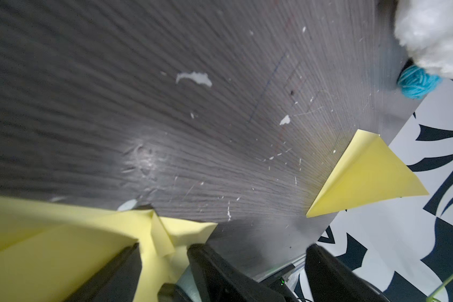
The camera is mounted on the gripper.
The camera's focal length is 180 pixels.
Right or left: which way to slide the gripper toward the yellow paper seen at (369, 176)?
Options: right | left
right
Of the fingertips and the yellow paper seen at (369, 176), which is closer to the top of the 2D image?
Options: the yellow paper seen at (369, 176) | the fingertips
the yellow paper seen at (369, 176)
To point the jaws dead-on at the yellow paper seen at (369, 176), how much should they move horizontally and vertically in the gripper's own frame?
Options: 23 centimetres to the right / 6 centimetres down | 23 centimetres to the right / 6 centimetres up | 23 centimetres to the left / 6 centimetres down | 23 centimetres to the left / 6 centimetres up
23 centimetres to the right / 6 centimetres down
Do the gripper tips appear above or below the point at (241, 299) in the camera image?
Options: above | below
above
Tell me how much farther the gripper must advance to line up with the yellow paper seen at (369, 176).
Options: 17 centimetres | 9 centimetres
17 centimetres
